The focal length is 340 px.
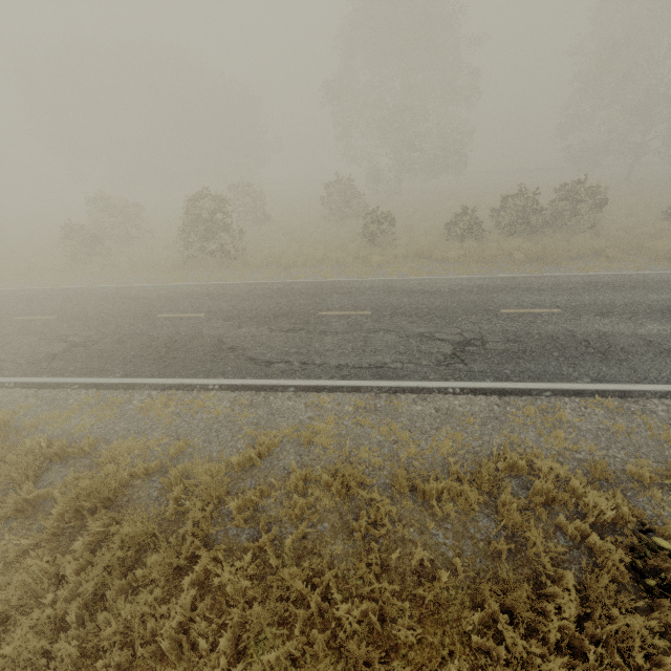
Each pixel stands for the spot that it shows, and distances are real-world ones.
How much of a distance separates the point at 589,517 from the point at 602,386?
360 cm

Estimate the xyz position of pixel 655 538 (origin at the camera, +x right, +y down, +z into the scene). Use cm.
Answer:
(348, 220, 364)

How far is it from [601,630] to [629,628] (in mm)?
304

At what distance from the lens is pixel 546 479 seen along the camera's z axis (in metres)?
5.49

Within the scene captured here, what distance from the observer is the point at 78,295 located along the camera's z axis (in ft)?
48.2

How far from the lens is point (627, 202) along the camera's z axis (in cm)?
2488

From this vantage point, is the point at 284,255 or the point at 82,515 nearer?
the point at 82,515

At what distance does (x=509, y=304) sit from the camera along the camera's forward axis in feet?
36.1

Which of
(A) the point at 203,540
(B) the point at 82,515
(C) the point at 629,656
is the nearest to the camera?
(C) the point at 629,656

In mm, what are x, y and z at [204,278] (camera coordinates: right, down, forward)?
(-6353, -2781, 16328)

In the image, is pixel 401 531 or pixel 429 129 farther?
pixel 429 129

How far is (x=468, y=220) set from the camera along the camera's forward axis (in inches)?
697

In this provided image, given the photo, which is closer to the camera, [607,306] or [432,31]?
[607,306]

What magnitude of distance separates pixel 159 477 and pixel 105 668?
8.68 ft

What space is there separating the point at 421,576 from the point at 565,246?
1719cm

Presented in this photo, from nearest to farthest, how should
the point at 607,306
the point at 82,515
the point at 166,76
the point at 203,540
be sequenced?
the point at 203,540 < the point at 82,515 < the point at 607,306 < the point at 166,76

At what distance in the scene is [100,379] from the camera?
8.96 m

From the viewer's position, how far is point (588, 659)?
3.88 metres

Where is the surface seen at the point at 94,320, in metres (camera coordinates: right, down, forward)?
(-8.64, -0.55, 12.05)

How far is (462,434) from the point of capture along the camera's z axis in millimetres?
6516

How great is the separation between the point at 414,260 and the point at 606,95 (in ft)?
96.2
